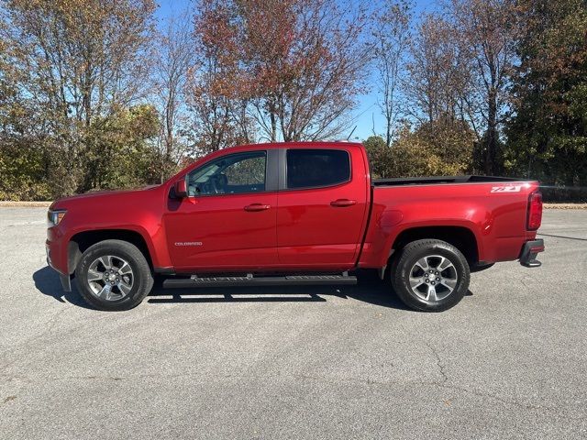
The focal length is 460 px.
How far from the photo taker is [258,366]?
3.80 m

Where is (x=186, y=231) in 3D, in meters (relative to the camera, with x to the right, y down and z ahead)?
(-1.17, 0.13, 5.04)

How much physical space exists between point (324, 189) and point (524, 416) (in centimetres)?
286

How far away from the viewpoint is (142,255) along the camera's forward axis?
512 centimetres

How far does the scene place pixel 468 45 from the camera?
17219 mm

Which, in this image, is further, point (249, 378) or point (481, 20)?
point (481, 20)

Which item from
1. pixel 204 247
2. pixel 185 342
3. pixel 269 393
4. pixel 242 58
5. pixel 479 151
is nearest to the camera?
pixel 269 393

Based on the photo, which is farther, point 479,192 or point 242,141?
point 242,141

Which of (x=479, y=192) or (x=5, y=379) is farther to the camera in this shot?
(x=479, y=192)

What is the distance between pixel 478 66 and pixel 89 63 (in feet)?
47.6

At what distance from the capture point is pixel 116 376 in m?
3.64

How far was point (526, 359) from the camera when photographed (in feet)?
12.7

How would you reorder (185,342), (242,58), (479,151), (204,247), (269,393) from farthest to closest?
(479,151)
(242,58)
(204,247)
(185,342)
(269,393)

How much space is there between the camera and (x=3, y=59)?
15969 millimetres

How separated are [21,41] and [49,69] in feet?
3.93

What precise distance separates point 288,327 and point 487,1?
16.7 meters

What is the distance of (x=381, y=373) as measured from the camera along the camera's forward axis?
12.0ft

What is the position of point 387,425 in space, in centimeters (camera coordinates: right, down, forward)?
(60, 132, 295)

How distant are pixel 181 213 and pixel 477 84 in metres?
15.9

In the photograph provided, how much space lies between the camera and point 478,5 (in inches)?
658

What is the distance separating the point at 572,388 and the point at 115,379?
3443 millimetres

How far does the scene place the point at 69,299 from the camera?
5.62m

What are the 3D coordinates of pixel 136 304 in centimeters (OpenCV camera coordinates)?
(-177, 95, 518)
